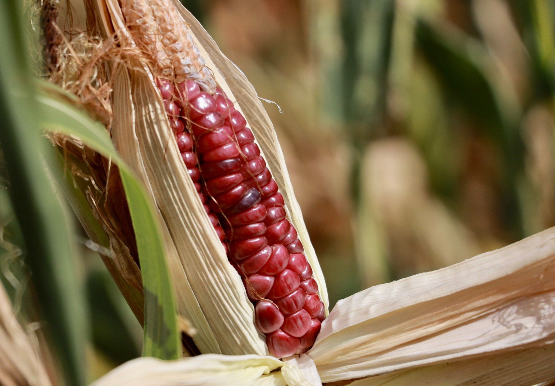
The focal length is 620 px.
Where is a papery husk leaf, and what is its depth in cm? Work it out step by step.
Position in the image: (192, 228)
Edge pixels: (130, 73), (243, 352)
Size in the image = √((243 - 130)² + (352 - 73)²) = 301 px
Real size ≈ 8.7 cm
Depth = focal length · real size / size in the image = 620 · 8.7 / 301 = 17.9 cm
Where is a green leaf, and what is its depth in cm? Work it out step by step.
Position in the image: (141, 226)
Edge pixels: (59, 100), (179, 354)
Size in the image = √((179 - 59)² + (354 - 100)²) = 281 px
Real size ≈ 6.7 cm
Depth = focal length · real size / size in the image = 620 · 6.7 / 281 = 14.8 cm
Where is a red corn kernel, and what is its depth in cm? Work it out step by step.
Position in the image: (246, 231)
Edge pixels: (226, 234), (265, 228)
Size in the image = √((265 - 226)² + (234 - 228)²) = 39 px
Real size ≈ 1.2 cm
Depth = focal length · real size / size in the image = 620 · 1.2 / 39 = 19.1 cm
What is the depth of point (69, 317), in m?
0.116
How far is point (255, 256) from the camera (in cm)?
18.4
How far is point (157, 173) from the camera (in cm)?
17.8
